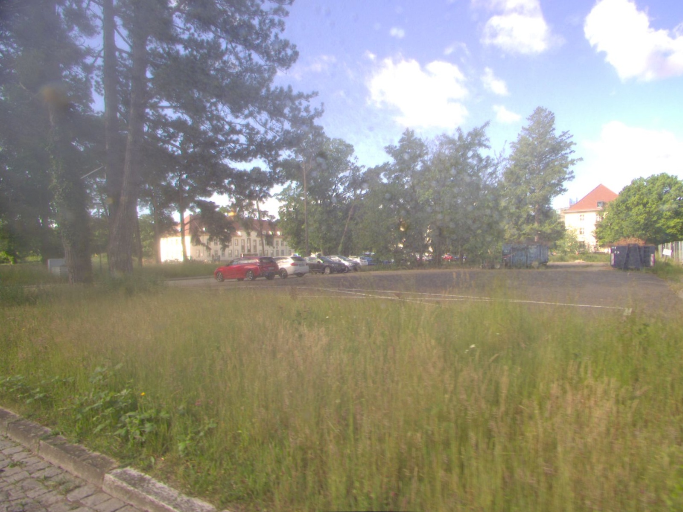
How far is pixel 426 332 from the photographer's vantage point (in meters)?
5.33

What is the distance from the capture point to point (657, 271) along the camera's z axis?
74.7ft

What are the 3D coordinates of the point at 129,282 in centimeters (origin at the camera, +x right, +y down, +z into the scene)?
(-634, 78, 1304)

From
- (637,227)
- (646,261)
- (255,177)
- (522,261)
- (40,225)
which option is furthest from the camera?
(637,227)

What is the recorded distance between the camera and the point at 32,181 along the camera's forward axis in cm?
3654

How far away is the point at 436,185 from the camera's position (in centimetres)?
3162

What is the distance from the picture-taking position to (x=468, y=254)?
3036 cm

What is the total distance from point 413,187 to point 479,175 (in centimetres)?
536

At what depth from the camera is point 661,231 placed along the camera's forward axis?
70079mm

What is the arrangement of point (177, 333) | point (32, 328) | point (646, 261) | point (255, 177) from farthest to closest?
point (646, 261), point (255, 177), point (32, 328), point (177, 333)

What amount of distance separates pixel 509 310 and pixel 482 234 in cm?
2671

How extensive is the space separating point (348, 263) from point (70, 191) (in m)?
21.8

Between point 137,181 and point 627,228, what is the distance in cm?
6964

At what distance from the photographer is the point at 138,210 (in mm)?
16168

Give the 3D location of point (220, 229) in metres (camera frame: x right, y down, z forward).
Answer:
(-12.12, -2.58, 43.42)

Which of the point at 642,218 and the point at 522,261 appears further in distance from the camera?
the point at 642,218

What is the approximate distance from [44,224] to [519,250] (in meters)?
41.1

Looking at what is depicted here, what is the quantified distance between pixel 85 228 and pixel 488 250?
82.1 ft

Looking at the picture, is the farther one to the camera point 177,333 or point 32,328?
point 32,328

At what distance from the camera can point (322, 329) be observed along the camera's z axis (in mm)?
5478

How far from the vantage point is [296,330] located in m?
5.42

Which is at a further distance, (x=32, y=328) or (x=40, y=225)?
(x=40, y=225)

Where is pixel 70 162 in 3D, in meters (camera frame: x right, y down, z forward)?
(-9.40, -3.11, 15.32)
